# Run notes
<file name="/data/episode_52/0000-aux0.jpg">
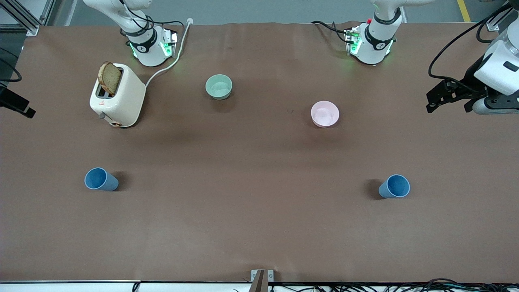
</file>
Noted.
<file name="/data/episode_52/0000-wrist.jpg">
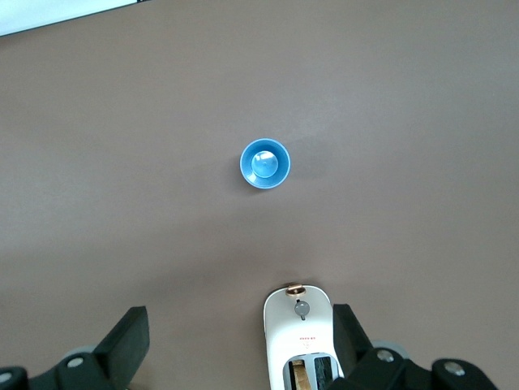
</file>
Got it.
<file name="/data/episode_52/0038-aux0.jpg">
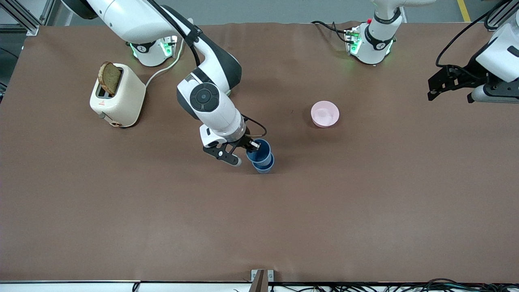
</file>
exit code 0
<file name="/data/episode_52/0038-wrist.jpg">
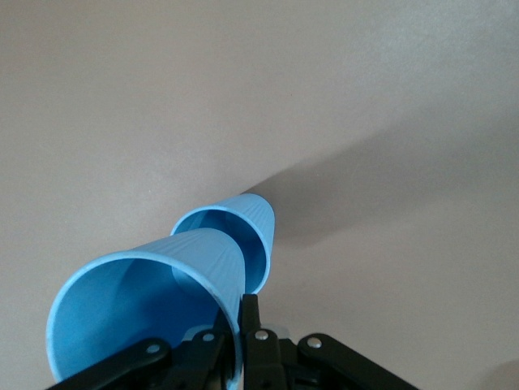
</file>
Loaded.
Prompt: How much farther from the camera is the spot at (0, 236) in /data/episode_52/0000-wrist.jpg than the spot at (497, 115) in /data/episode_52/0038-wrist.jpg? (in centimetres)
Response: 38.0

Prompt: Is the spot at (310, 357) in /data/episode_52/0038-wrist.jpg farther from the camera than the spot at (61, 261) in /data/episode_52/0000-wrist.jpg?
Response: Nope

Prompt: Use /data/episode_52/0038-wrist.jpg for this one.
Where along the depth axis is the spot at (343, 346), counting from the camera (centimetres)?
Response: 10.9

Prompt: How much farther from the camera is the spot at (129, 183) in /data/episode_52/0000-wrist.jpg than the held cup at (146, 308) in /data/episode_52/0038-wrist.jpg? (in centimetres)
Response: 43.9

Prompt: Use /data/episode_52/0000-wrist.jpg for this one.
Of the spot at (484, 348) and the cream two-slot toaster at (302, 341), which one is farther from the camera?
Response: spot at (484, 348)

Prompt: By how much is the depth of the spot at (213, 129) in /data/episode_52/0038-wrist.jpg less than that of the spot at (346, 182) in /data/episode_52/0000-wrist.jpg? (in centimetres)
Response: 30.0

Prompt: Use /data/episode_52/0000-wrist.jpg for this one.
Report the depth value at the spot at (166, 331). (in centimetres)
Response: 65.8

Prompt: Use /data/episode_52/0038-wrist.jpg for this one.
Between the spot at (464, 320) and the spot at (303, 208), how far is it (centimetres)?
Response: 20.0

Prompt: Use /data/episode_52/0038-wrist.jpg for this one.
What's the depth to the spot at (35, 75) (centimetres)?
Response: 35.0

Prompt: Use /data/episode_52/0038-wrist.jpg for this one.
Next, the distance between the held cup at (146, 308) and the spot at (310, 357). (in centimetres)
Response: 12.4

